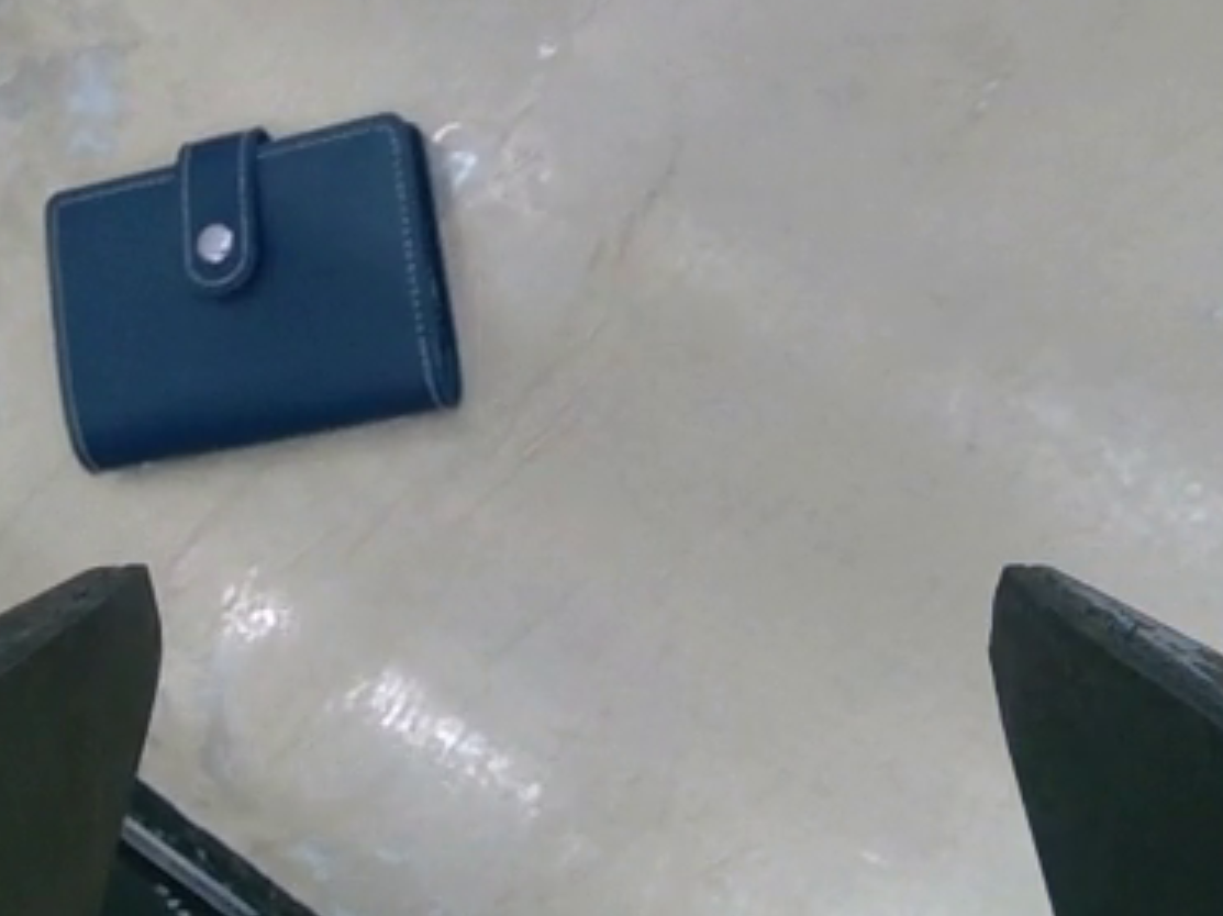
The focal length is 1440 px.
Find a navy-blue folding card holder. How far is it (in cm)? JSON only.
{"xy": [255, 311], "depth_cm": 36.3}
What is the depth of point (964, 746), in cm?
32.9
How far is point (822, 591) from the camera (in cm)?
34.0
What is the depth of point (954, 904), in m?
0.327
